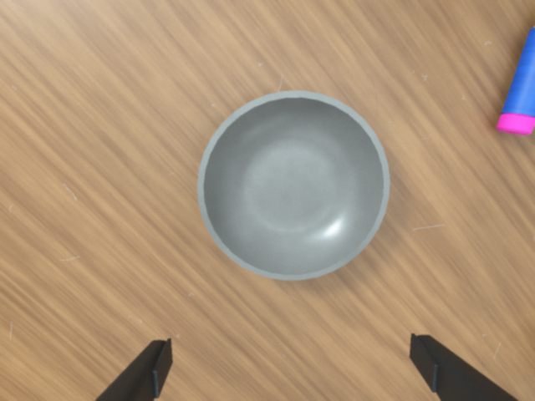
**Question:** distance left right from fingers to the bowl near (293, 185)? Measure in millimetres.
**Answer:** Approximately 5 mm right.

**Question:** Estimate the distance between the fingertips and pixel (204, 254). Measure in millimetres.
**Answer:** I'd put it at 79 mm.

**Question:** Does the direction the gripper faces take it within 40 mm of pixel (179, 185)? Answer yes or no.
**Answer:** no

**Question:** Per the end effector's camera, does it need to go up or down to point at the bowl?
**Answer:** Up in the wrist-cam view.

**Question:** hand lined up w/ pixel (168, 299) to within 50 mm? Answer yes or no.
**Answer:** no

**Question:** For this image, determine the depth of the bowl. Measure in millimetres.
**Answer:** About 184 mm from the camera.

**Question:** Moving forward 100 mm along where it's aimed, does the hand stay short of pixel (179, 185)? Answer yes or no.
**Answer:** no

**Question:** If we only count the gripper's forward direction, how far is pixel (168, 299) from the fingertips? Measure in millimetres.
**Answer:** About 64 mm.

